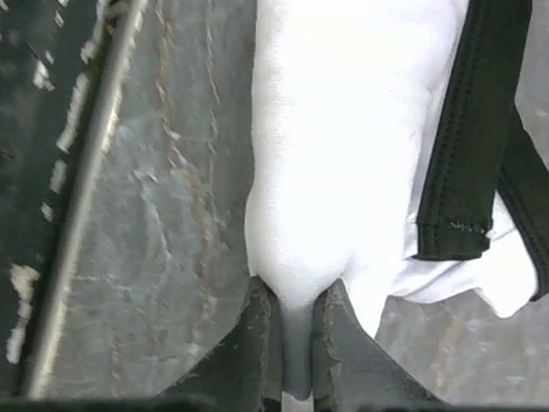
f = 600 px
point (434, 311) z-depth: 21.0 cm
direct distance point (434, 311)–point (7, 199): 14.4 cm
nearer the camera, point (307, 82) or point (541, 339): point (307, 82)
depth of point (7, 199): 13.5 cm
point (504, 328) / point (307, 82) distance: 15.4 cm
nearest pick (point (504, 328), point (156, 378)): point (156, 378)
